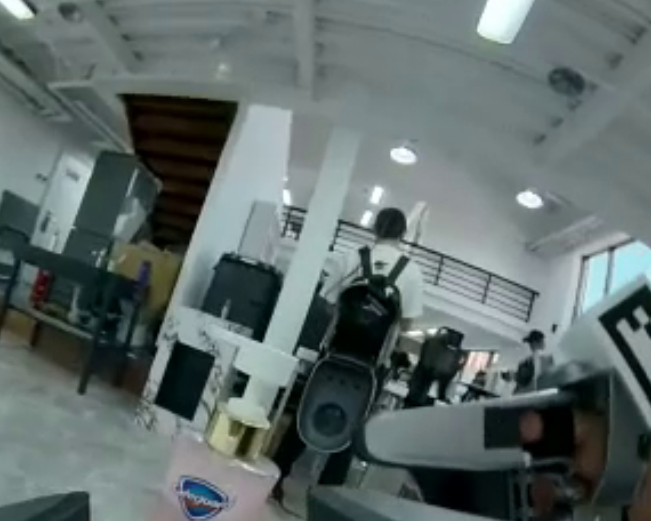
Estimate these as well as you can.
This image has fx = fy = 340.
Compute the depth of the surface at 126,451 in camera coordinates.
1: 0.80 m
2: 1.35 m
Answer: 2
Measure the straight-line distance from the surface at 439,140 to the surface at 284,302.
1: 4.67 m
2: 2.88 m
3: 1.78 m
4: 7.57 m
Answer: 3
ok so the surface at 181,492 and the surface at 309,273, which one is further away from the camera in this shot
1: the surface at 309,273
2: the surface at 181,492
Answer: 1
